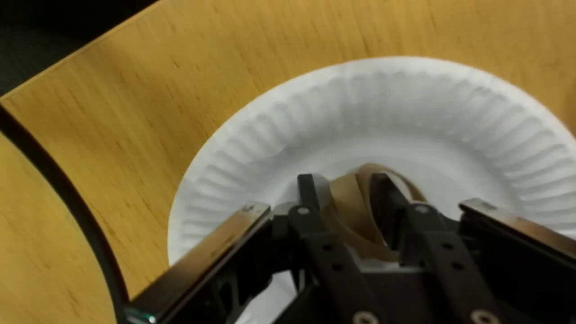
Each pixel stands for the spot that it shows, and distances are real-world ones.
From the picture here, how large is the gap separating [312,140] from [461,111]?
7.1cm

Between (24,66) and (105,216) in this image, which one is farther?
(105,216)

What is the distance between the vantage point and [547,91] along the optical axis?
0.155m

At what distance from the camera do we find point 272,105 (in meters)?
0.157

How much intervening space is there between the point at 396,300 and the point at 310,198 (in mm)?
62

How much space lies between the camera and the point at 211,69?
6.35 inches

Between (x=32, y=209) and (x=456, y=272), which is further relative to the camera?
(x=32, y=209)

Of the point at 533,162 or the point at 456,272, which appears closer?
the point at 456,272

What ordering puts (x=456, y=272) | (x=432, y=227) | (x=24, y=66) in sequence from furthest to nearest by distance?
(x=24, y=66), (x=432, y=227), (x=456, y=272)

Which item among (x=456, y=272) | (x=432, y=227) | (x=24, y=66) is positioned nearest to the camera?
(x=456, y=272)

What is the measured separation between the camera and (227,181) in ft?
0.584

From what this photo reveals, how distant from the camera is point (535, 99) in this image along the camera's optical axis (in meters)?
0.156

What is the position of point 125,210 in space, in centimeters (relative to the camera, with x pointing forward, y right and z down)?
(19.9, -9.7, 2.9)

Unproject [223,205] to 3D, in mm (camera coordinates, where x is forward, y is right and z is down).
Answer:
(185, -36, 24)

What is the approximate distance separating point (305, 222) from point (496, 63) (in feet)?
0.386

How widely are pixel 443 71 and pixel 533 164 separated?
0.215 feet

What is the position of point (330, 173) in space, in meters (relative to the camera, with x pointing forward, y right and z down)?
(0.180, 0.023, 0.006)

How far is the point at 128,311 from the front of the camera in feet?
0.253

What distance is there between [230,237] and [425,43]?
122mm

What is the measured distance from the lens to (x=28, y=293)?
0.761 ft

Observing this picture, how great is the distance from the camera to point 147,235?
0.673 feet

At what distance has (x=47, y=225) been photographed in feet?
0.679

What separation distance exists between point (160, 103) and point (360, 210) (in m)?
0.121
